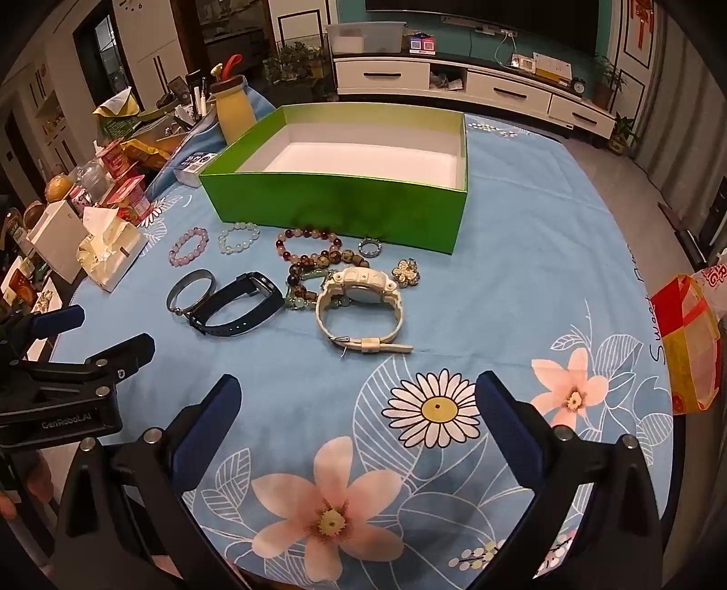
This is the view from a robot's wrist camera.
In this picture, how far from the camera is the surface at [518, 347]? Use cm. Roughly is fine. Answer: 20 cm
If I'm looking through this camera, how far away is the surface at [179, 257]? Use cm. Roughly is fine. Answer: 28 cm
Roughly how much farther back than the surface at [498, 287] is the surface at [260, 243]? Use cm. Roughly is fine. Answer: 5 cm
